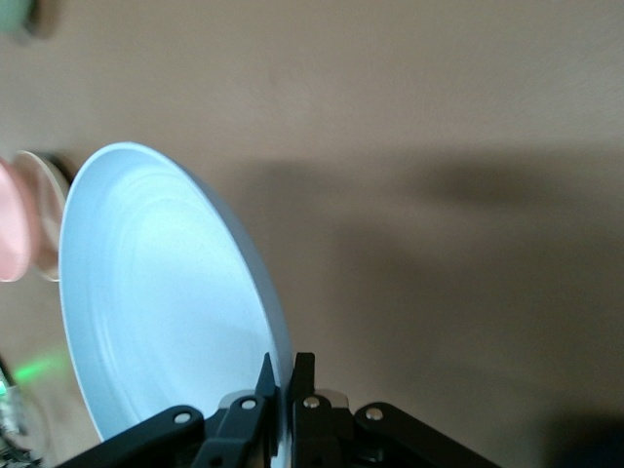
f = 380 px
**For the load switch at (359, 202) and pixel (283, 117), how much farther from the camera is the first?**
I'd need a view that shows the load switch, and this one doesn't.

**i need the depth for the blue plate at (166, 301)**
From the lens, the blue plate at (166, 301) is about 0.215 metres away.

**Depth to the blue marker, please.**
No blue marker in view, so I can't say.

